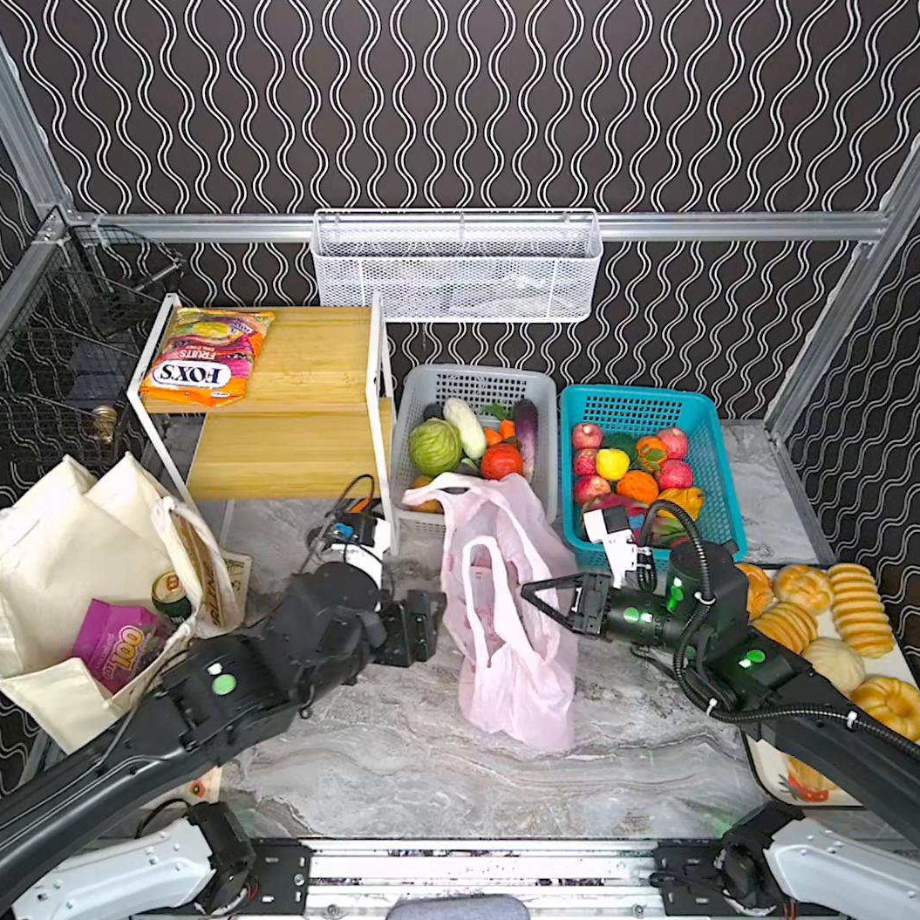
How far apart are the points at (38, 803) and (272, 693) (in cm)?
16.1
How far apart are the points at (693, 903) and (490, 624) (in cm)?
43.5
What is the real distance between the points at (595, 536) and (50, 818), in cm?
54.1
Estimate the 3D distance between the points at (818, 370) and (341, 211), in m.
0.848
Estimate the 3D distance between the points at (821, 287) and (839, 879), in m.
0.863
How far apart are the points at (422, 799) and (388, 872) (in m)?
0.089
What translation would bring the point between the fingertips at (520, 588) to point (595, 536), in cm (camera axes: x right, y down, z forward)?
7.9, -6.0, -2.5
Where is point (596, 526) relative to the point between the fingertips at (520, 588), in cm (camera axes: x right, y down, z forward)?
7.9, -7.2, -2.7
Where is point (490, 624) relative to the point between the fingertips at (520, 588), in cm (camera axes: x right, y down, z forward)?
-4.4, 1.8, -11.3
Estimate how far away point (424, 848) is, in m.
0.786
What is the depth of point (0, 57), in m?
0.784
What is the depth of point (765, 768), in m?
0.832
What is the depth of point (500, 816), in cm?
80.6
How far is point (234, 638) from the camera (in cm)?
52.8
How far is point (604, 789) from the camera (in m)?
0.824
